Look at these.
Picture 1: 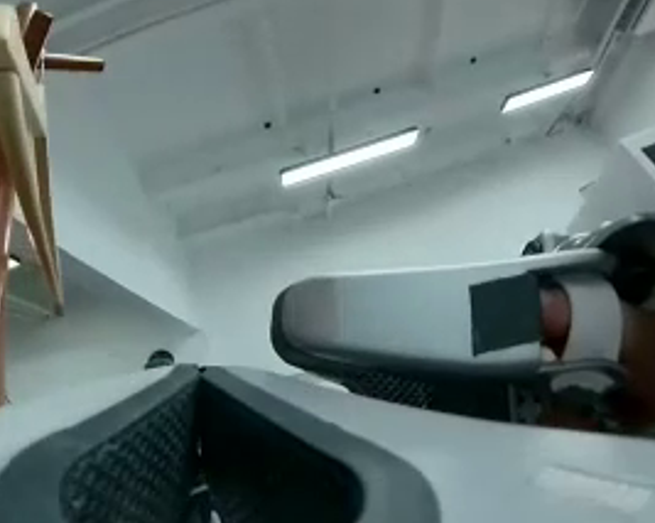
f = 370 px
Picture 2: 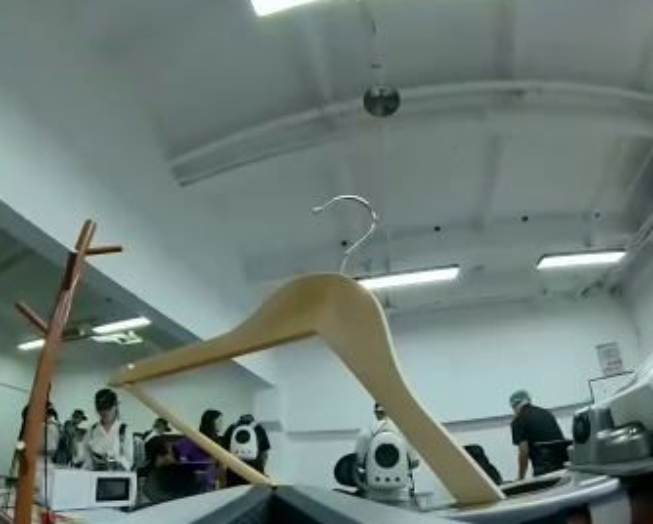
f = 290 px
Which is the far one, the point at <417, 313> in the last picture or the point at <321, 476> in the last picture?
the point at <417, 313> in the last picture

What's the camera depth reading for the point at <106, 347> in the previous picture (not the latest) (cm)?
354 cm

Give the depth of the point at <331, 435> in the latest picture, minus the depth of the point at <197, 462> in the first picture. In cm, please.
328 cm

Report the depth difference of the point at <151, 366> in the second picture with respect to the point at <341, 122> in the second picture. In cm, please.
-214 cm

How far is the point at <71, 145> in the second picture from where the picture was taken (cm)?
135 cm

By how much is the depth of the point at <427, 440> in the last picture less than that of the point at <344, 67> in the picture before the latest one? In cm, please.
271 cm

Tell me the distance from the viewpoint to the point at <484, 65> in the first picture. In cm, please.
342 cm

